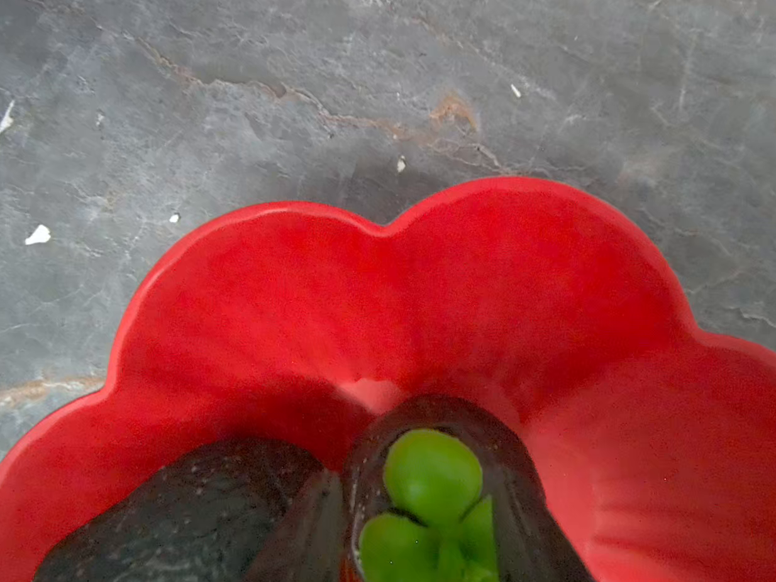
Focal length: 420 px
Question: Next target the red scalloped fruit bowl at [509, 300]: what gripper-frame move gets the fingertips there? Use a full sentence.
Answer: The end effector reaches the red scalloped fruit bowl with its fingertips after moving 1.3 inches to the right, 0.5 inches up and 2.1 inches forward.

